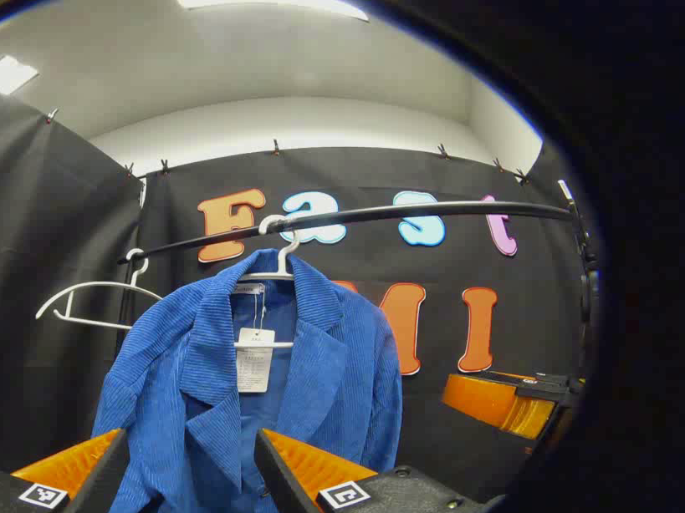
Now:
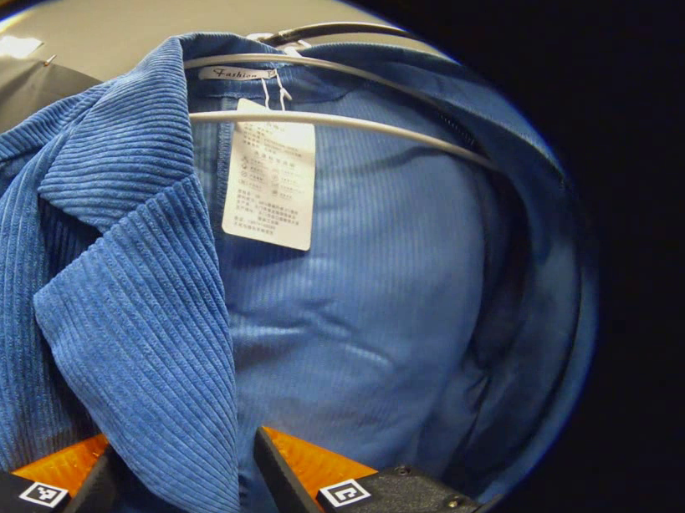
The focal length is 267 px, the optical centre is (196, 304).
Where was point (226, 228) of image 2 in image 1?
[237, 387]
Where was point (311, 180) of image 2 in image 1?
[271, 360]
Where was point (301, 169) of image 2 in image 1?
[268, 355]
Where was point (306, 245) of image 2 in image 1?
[265, 387]
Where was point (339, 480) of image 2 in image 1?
on the gripper
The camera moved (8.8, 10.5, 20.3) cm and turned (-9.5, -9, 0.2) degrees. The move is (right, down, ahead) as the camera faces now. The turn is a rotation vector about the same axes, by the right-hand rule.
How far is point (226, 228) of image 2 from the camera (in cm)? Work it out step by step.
In image 1: (237, 387)
Lens distortion: too large to triangulate
Estimated depth: about 11.9 cm
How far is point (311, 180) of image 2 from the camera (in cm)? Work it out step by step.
In image 1: (271, 360)
Lens distortion: too large to triangulate
Estimated depth: about 12.3 cm
